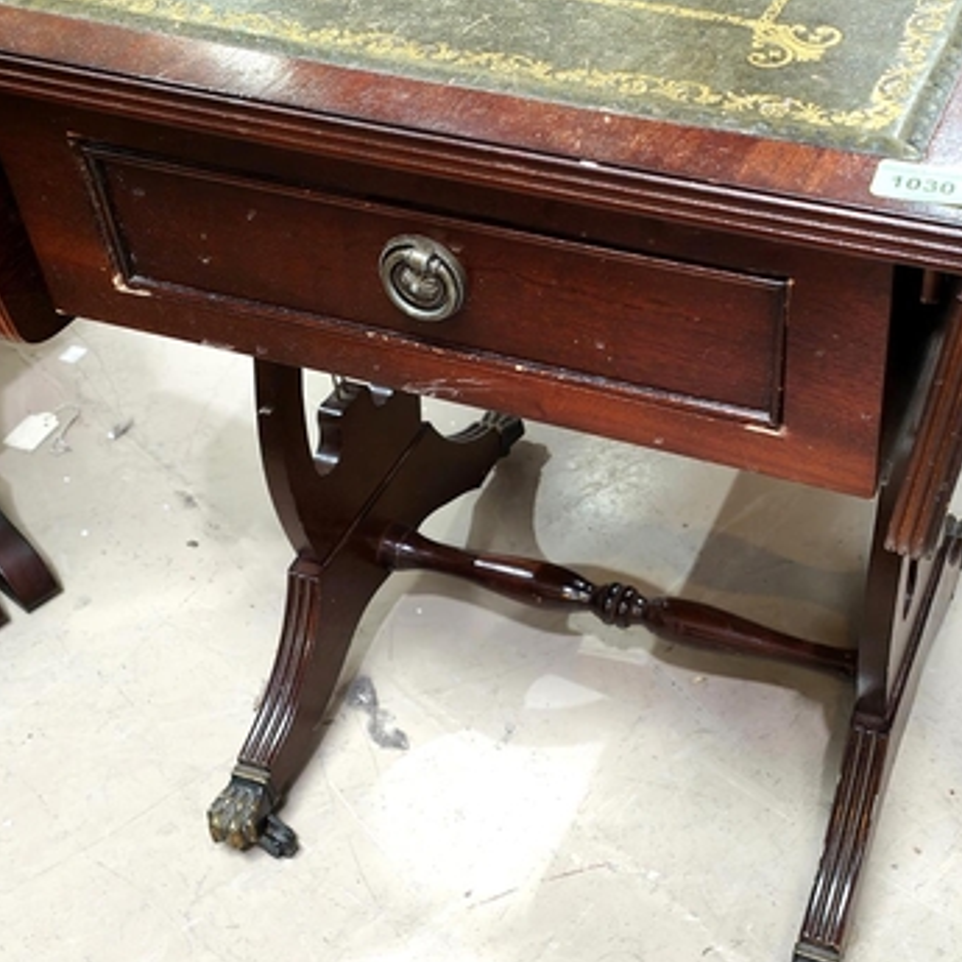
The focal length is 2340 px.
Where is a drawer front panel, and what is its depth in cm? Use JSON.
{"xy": [492, 260], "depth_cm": 99.9}
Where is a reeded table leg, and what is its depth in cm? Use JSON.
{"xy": [865, 768], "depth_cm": 125.2}
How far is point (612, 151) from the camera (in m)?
0.928
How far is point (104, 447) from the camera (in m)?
1.612
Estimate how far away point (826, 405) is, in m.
0.973
